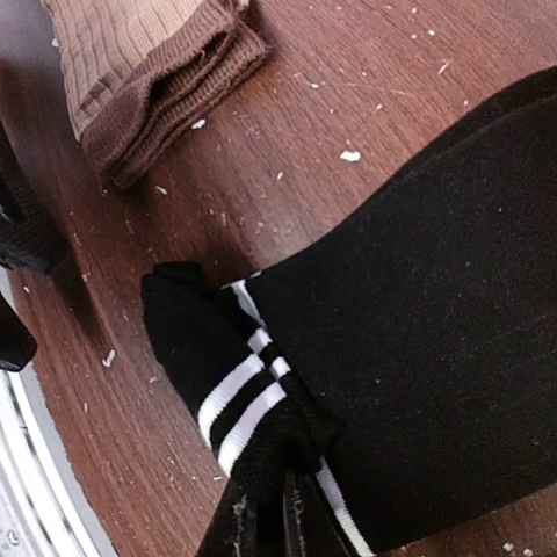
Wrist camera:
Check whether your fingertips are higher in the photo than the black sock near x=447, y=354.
No.

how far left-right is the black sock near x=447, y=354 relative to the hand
Right by 34 mm.

